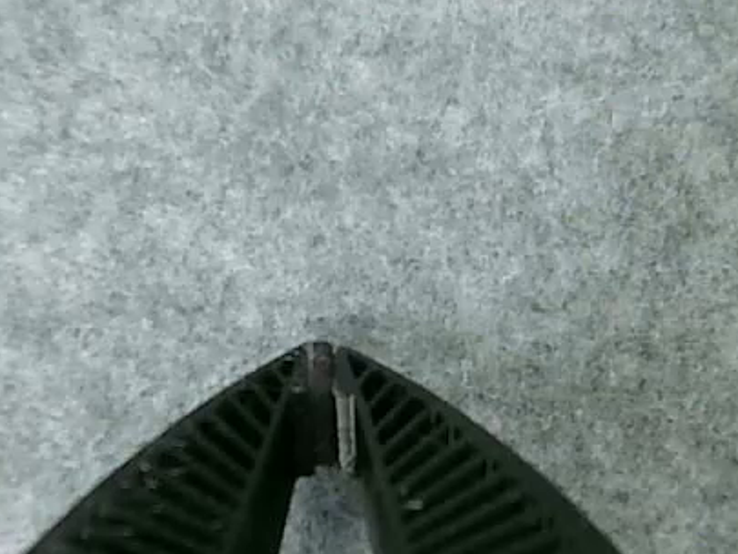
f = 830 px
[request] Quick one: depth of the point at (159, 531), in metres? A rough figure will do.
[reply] The depth of the point at (159, 531) is 0.09 m.
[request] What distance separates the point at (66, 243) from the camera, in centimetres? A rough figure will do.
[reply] The point at (66, 243) appears at a camera distance of 13 cm.
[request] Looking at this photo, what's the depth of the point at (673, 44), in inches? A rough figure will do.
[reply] In this image, the depth of the point at (673, 44) is roughly 5 in.
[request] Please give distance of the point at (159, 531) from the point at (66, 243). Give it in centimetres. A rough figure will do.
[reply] The estimated distance from the point at (66, 243) to the point at (159, 531) is 6 cm.
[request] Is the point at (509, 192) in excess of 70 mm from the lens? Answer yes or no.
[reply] Yes.
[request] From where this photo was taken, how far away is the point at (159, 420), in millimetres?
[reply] The distance from the camera to the point at (159, 420) is 132 mm.
